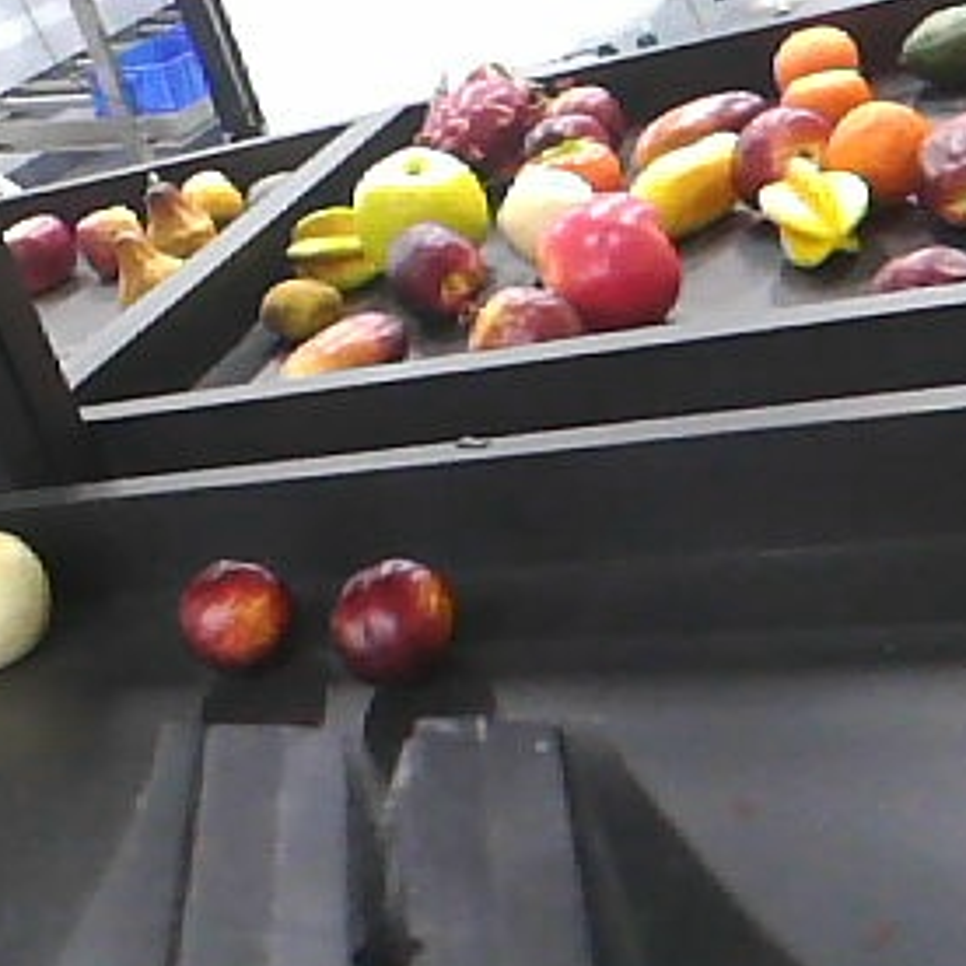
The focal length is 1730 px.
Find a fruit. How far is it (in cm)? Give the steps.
Location: (393, 617)
Edges: (338, 649), (453, 592)
Span in pixels = sqrt((453 - 338)**2 + (649 - 592)**2) = 128 px
Real span ~ 6.4 cm
Distance = focal length * real span / span in pixels = 1730 * 6.4 / 128 = 86.5 cm
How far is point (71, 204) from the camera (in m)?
1.954
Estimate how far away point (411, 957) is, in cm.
9.0
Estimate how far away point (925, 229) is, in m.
1.193
